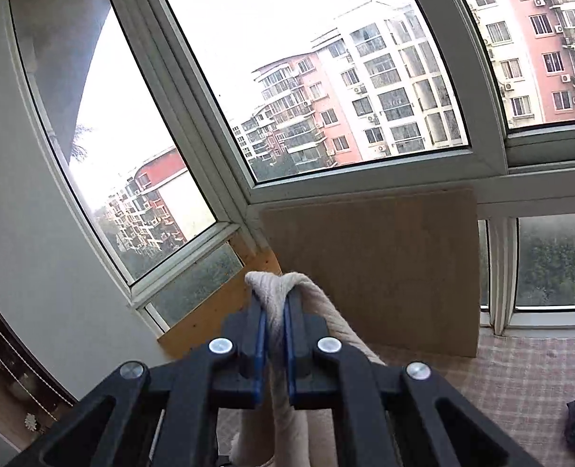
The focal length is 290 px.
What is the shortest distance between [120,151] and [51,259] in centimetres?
41.3

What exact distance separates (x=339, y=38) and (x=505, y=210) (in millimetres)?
462

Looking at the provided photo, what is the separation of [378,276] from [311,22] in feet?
1.924

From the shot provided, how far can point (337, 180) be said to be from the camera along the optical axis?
2.052ft

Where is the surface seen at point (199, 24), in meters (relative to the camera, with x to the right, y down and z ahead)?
(-0.260, -0.621, 0.674)

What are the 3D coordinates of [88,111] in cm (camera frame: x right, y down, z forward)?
(-64.2, -38.4, 71.4)

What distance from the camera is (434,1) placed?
0.991ft

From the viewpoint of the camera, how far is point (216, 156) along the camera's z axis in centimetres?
84.8

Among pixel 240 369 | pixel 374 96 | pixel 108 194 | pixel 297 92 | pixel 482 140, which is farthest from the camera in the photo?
pixel 108 194

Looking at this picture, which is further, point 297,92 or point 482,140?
point 297,92

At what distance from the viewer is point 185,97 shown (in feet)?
2.610

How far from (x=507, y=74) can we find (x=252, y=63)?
594 mm

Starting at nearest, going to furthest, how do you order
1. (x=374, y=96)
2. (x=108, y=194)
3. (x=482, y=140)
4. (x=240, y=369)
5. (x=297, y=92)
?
1. (x=240, y=369)
2. (x=482, y=140)
3. (x=374, y=96)
4. (x=297, y=92)
5. (x=108, y=194)

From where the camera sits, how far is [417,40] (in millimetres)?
395

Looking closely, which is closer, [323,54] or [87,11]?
[323,54]

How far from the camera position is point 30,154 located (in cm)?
50.9

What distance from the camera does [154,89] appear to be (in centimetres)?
79.5

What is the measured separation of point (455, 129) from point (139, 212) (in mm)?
869

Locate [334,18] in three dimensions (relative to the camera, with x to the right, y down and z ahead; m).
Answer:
(0.102, -0.430, 0.461)

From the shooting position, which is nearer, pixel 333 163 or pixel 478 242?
pixel 478 242

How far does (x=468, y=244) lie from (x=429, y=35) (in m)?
0.385

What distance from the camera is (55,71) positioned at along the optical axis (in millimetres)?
616

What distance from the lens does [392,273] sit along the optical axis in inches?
24.37
